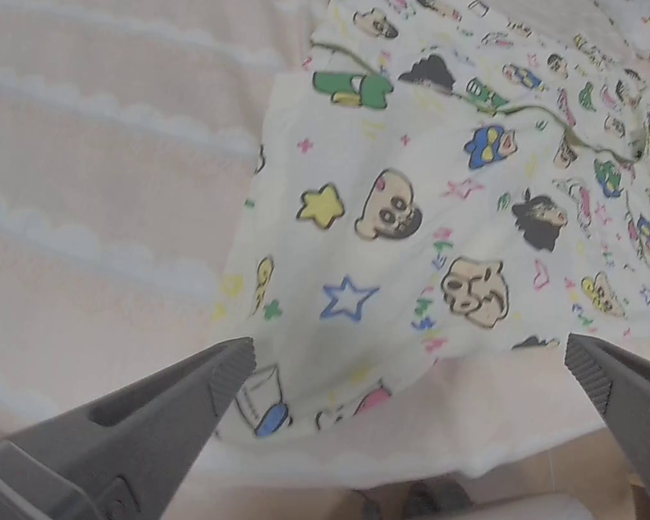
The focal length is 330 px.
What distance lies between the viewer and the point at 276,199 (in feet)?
0.548

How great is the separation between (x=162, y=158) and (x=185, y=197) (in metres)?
0.027

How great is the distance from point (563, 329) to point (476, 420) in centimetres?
8.5

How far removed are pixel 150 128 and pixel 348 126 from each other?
0.113 m

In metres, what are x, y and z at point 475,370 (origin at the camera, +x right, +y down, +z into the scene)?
(0.080, 0.064, 0.172)

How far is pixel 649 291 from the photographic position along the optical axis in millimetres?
214

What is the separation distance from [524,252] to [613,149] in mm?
239

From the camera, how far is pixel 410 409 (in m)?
0.163

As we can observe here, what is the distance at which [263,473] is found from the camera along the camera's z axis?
153mm

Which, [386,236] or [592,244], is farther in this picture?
[592,244]

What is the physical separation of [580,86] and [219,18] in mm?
422

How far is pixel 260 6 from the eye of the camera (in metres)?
0.220

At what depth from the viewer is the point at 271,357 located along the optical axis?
154 millimetres

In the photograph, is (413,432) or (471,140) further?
(471,140)

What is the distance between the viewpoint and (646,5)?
43.0cm

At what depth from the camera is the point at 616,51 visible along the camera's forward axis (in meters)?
0.428

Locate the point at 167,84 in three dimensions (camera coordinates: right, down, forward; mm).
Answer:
(-103, -102, 184)

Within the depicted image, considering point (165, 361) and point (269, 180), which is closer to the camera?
point (165, 361)

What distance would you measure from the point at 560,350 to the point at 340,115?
202 millimetres

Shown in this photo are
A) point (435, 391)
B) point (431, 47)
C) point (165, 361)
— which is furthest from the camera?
point (431, 47)

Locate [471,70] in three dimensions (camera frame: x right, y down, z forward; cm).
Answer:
(13.0, -17.1, 24.9)

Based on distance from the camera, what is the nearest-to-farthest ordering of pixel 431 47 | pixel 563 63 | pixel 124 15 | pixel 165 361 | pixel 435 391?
pixel 165 361, pixel 435 391, pixel 124 15, pixel 431 47, pixel 563 63

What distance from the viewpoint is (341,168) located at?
0.543 ft
